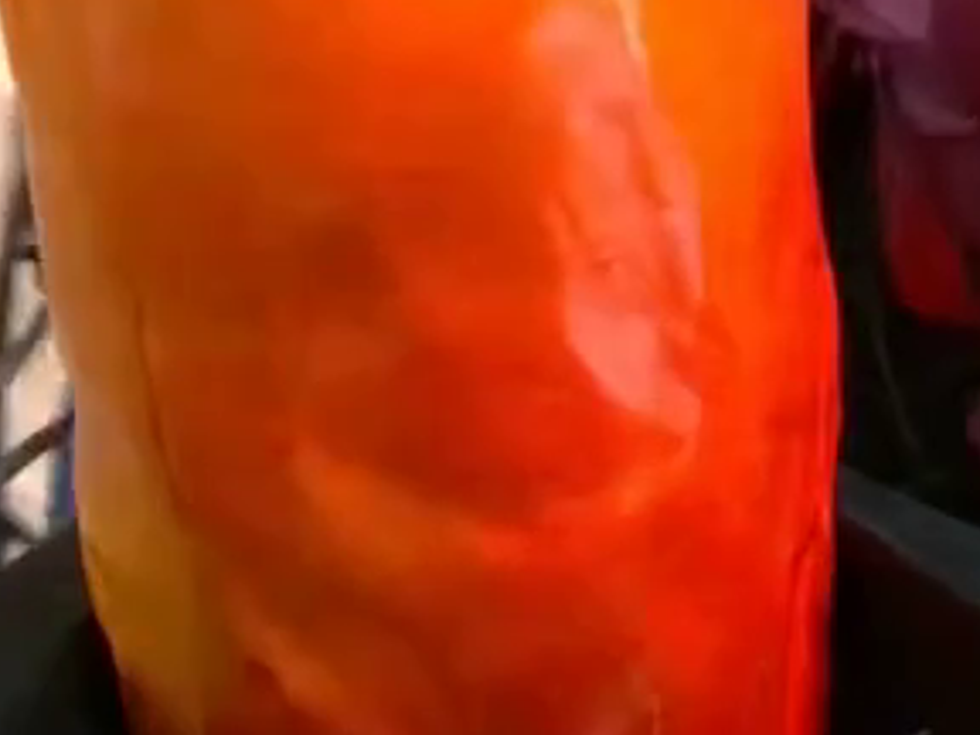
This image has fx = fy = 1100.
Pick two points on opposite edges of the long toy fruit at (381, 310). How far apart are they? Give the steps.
Physical size: about 5.1 cm
Edge pixels: (55, 342), (827, 268)
Size in pixels = sqrt((827 - 55)^2 + (342 - 268)^2) = 776 px
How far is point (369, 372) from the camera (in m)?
0.062
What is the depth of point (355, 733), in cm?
6.5
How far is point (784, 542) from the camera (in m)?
0.070
